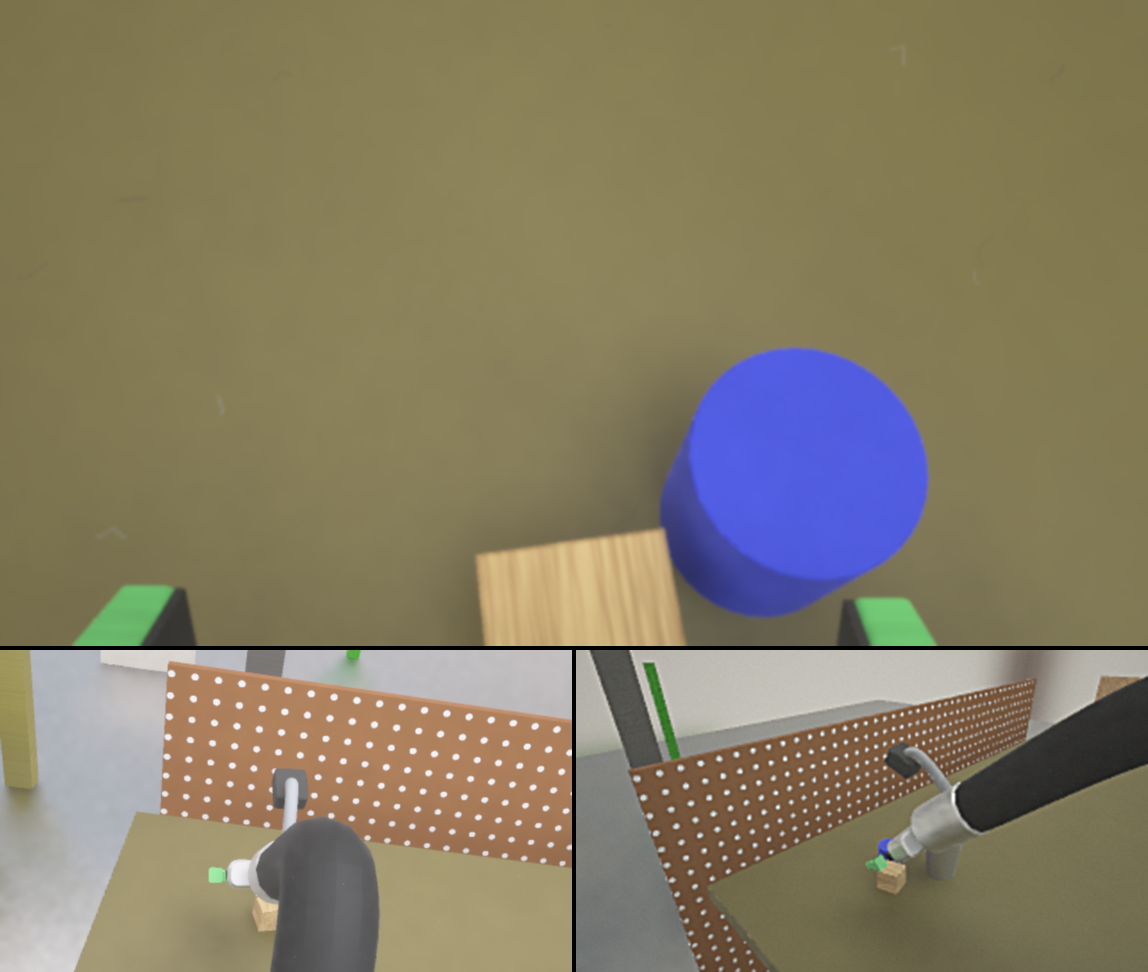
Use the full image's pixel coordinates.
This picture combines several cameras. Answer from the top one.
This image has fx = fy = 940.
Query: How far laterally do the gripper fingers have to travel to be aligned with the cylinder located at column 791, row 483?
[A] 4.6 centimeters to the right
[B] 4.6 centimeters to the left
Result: A
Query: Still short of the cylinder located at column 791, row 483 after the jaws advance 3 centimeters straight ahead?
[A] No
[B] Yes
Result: B
